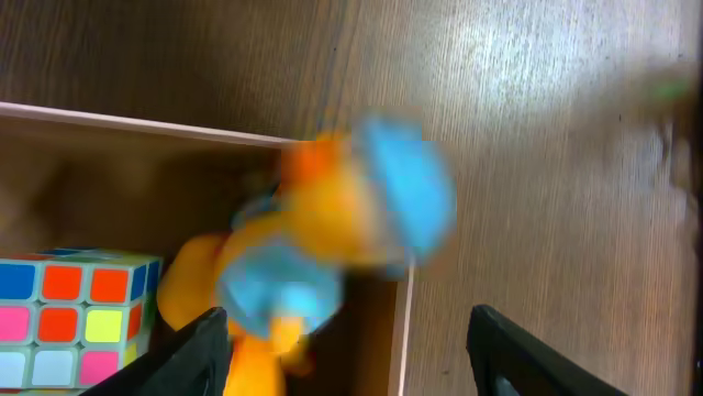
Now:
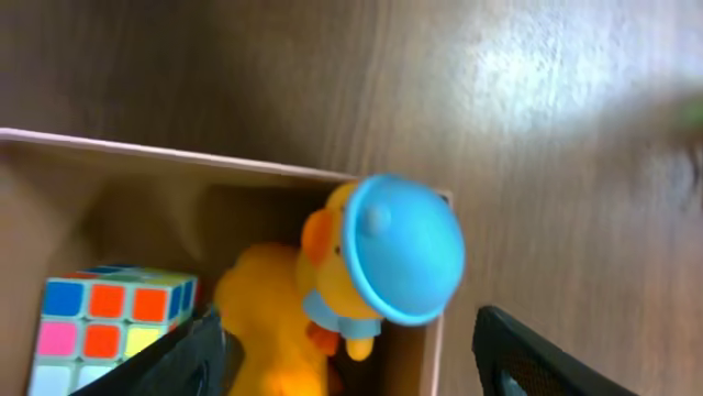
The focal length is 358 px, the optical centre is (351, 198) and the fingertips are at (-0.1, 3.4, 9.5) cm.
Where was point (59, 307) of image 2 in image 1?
[10, 290]
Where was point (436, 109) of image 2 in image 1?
[410, 83]
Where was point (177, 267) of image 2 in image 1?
[138, 247]
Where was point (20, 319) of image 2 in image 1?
out of view
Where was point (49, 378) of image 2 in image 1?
[4, 365]
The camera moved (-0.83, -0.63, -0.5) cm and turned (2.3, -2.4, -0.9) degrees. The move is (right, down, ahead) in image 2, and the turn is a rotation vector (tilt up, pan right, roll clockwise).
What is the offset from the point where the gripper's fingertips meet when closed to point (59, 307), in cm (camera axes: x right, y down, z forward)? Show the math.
Match in image 1: (10, 290)
Lens distortion: small
Corrected for the turn = (10, 290) rotated by (-2.3, 2.4, 0.9) degrees = (33, 297)
Disparity in x = 33 - 59 = -26 px
Pixels from centre = 33 - 351 = -318 px
Depth = (focal length * move right - pixels from centre * move ahead) / disparity = (358 * (-0.83) - (-318) * (-0.5)) / (-26) = (-297.14 - 159) / (-26) = -456.14 / (-26) = 17.5 cm
Right of the camera ≈ -14.5 cm
Down from the camera ≈ 5.4 cm
From the fingertips = (right, down, depth) - fingertips = (-14.5, 5.4, 17.5) - (-0.1, 3.4, 9.5) = (-14.4, 2.0, 8.0) cm
Between the fingers? no
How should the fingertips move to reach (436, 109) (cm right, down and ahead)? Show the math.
Match in image 1: (410, 83)
Lens distortion: small
Corrected for the turn = (410, 83) rotated by (-2.3, 2.4, 0.9) degrees = (426, 99)
Disparity in x = 426 - 436 = -10 px
Pixels from centre = 426 - 351 = 75 px
Depth = (focal length * move right - pixels from centre * move ahead) / disparity = (358 * (-0.83) - 75 * (-0.5)) / (-10) = (-297.14 - (-37.5)) / (-10) = -259.64 / (-10) = 26.0 cm
Right of the camera = (x - centre x) * depth / focal length = (436 - 351) * 26.0 / 358 = 6.2 cm
Down from the camera = (y - centre y) * depth / focal length = (109 - 198) * 26.0 / 358 = -6.5 cm
From the fingertips = (right, down, depth) - fingertips = (6.2, -6.5, 26.0) - (-0.1, 3.4, 9.5) = (6.3, -9.9, 16.5) cm
Between the fingers? no
